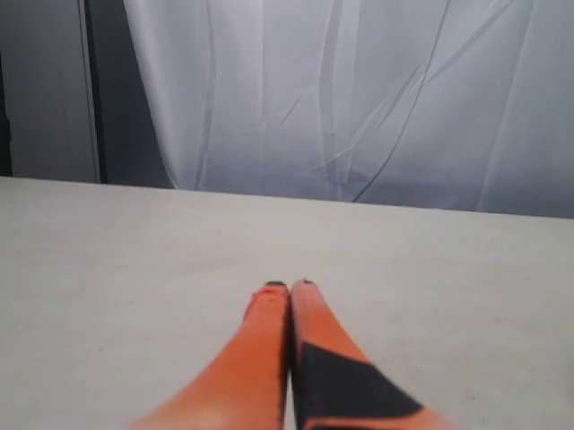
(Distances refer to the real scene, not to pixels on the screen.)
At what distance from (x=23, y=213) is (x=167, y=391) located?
36.6 cm

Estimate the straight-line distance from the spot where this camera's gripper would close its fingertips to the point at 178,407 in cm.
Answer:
5.9

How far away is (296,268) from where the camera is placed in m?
0.525

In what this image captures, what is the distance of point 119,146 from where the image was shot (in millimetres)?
1024

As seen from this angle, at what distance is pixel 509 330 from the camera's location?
0.460 meters

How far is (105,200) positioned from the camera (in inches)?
25.19

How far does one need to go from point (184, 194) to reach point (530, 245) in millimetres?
518

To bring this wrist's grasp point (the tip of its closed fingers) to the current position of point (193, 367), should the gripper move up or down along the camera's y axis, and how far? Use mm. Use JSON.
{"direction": "down", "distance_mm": 113}

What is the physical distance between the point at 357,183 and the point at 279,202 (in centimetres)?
18.0

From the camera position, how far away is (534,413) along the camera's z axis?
0.364 meters

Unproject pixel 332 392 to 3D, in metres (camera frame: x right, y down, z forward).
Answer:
(0.007, 0.030, 0.068)

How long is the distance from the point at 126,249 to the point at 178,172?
0.254m

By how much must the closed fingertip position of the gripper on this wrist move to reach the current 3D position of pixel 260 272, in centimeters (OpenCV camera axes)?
(-3.1, 5.8, 39.0)

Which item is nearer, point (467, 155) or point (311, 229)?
point (311, 229)

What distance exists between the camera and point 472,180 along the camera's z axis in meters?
0.798

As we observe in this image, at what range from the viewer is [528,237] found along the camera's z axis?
667mm

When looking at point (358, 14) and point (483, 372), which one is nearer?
point (483, 372)

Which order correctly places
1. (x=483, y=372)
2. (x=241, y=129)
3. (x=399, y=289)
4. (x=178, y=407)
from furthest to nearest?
(x=241, y=129) → (x=399, y=289) → (x=483, y=372) → (x=178, y=407)

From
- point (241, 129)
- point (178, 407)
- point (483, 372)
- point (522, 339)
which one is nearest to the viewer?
point (178, 407)

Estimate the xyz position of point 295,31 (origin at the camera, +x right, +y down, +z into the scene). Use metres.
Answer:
(0.015, -0.254, 0.690)

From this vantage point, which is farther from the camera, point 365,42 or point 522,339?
point 365,42

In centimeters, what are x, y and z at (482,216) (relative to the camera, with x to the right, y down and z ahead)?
(32.1, 3.5, 72.4)

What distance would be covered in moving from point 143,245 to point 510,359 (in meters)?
0.414

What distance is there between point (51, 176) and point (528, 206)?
3.271ft

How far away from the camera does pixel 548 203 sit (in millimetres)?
813

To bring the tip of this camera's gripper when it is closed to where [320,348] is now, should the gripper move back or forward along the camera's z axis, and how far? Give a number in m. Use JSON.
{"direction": "back", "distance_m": 0.037}

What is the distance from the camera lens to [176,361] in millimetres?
377
